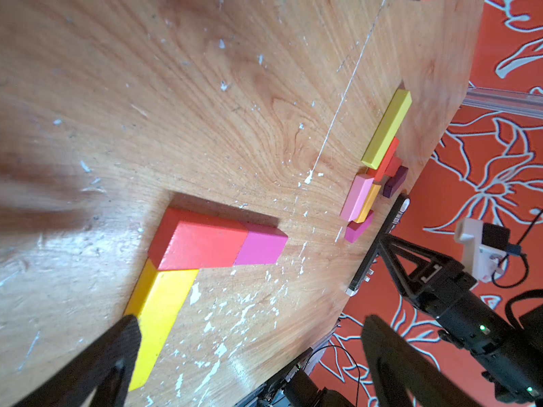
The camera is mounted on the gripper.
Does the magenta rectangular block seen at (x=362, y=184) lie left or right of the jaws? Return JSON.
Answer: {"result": "right"}
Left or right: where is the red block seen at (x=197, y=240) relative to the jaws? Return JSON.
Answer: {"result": "left"}
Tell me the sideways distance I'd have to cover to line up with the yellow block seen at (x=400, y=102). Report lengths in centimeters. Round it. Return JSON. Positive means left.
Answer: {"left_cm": -18}
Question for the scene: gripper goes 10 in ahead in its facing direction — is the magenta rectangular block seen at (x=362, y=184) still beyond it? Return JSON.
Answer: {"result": false}
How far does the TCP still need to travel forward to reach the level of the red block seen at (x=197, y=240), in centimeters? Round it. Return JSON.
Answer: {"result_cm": 5}
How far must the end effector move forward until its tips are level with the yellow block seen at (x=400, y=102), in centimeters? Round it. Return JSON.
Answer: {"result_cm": 23}
